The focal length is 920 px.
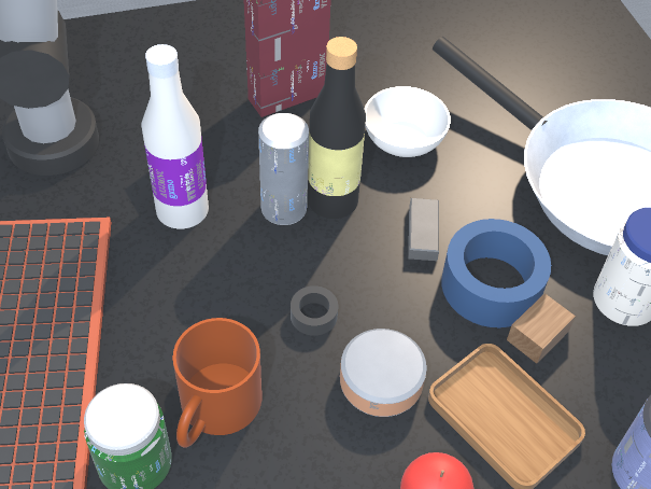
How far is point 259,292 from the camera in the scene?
39.51 inches

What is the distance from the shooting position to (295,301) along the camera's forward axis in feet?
3.20

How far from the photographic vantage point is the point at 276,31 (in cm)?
107.1

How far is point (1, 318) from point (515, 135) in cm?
64.5

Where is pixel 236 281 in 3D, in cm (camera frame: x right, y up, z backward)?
(-9.7, -4.0, -101.1)

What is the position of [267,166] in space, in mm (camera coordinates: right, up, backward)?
(-62, 83, -987)

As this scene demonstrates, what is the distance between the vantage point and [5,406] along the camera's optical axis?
2.931 feet

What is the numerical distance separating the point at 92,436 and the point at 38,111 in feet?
1.37

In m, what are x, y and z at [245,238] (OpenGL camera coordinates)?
(-0.090, 0.007, -1.048)

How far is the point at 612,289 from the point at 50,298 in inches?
23.08

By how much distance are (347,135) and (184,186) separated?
186 mm

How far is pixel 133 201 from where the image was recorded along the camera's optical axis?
1076 mm

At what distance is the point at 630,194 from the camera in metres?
1.10

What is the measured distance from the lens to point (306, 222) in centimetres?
106.5

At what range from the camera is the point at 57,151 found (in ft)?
3.52

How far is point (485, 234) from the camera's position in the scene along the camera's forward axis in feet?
3.30

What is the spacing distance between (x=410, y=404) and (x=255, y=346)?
167mm
